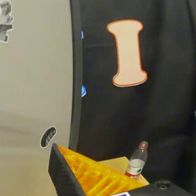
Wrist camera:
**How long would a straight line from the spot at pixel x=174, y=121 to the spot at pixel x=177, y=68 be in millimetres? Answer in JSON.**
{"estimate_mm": 300}

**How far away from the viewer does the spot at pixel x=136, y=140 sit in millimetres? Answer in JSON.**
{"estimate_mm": 1050}

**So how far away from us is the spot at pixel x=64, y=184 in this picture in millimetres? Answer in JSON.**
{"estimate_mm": 120}

